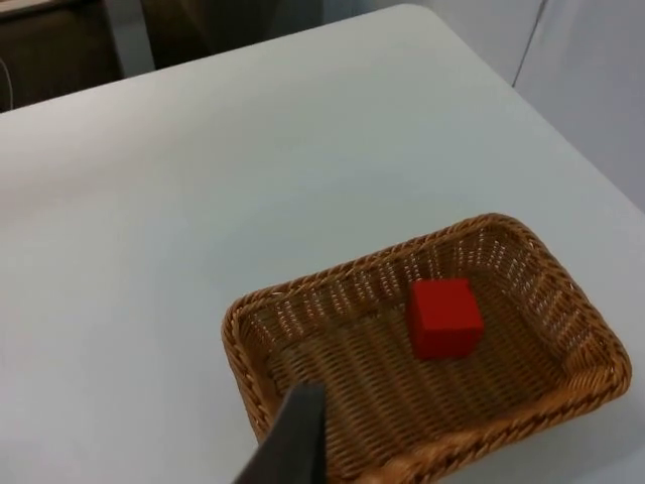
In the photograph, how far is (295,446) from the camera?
3.49 inches

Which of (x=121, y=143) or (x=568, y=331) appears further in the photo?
(x=121, y=143)

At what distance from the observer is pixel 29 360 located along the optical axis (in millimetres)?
527

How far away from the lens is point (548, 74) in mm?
711

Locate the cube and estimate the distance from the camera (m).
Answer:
[443,318], 0.494 m

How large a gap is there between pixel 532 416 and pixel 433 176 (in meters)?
0.303

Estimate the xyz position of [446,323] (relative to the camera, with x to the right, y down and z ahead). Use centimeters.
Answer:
(10.0, 5.1, 49.2)

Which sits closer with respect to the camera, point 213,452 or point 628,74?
point 213,452

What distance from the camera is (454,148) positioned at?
70.4 centimetres

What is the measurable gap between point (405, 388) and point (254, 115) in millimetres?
372

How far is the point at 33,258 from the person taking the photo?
0.585 m

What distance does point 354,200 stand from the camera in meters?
0.651

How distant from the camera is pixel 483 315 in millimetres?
560

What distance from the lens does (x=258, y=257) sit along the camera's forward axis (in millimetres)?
601

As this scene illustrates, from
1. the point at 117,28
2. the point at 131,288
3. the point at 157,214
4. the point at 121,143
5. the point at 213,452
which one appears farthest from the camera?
the point at 117,28

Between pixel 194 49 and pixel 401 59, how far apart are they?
4.003 ft

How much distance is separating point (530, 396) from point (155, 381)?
315 mm

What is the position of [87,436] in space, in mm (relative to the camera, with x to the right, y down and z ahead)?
(-186, 140, 493)
